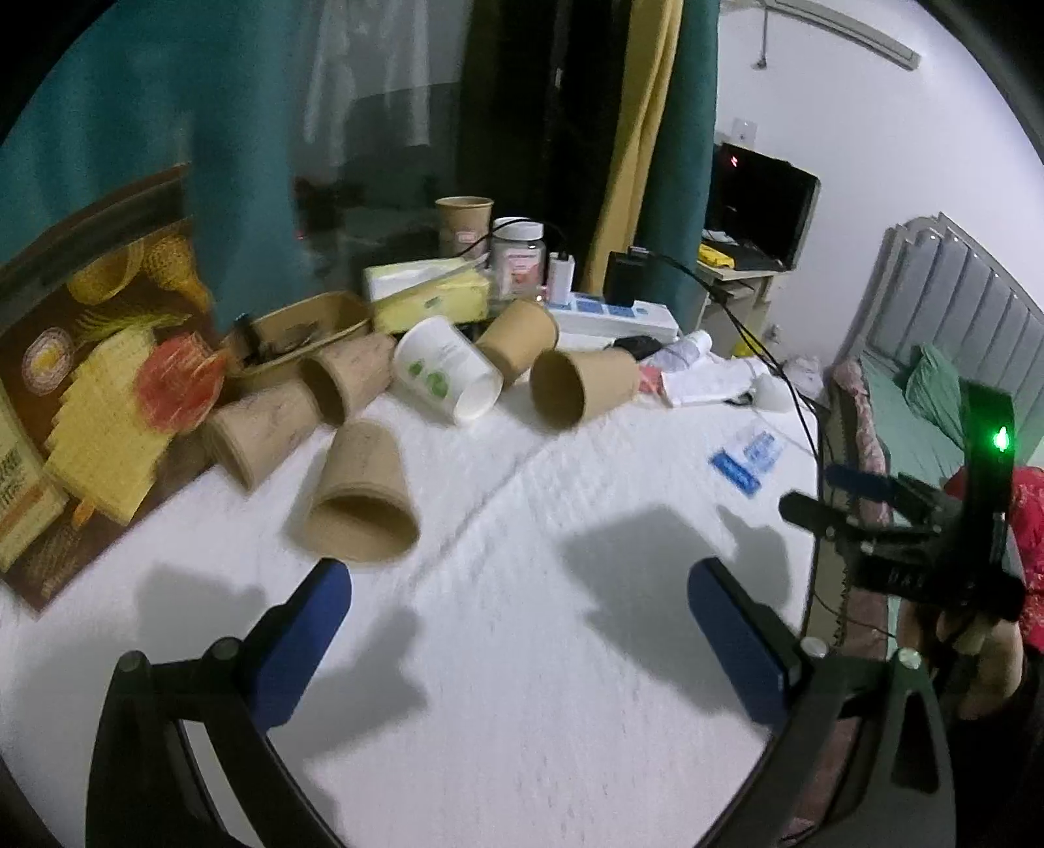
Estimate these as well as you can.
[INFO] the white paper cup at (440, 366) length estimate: 4 inches
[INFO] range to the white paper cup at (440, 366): 13 inches
